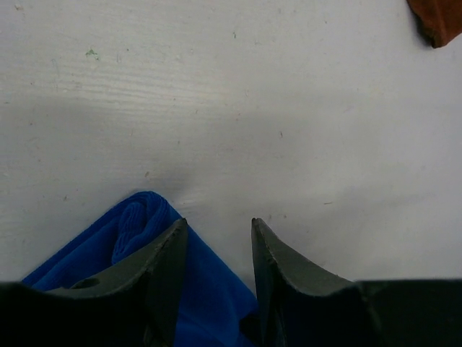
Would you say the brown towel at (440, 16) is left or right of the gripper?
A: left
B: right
B
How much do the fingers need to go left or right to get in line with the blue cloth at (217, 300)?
left: 0.4 centimeters
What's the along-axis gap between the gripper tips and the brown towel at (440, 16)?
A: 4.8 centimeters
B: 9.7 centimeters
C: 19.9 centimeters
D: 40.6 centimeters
C
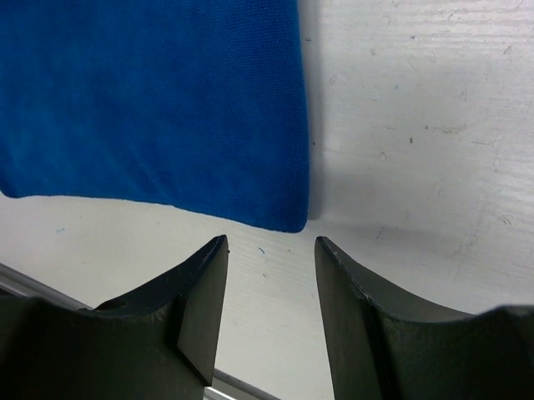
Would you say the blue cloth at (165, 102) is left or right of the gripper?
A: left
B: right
A
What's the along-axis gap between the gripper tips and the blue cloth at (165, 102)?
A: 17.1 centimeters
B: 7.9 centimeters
B
